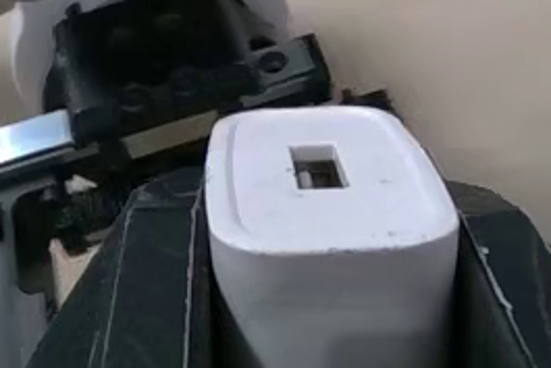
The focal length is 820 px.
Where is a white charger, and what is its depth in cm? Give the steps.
Pixel: (329, 206)
Opposite edges: (223, 348), (445, 345)
Span in pixels = sqrt((445 - 223)**2 + (348 - 345)**2) = 222 px
Real span ~ 1.9 cm
Depth = focal length * real span / span in pixels = 820 * 1.9 / 222 = 7.0 cm
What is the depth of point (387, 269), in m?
0.067
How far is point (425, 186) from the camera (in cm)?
7.6
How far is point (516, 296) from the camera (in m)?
0.067
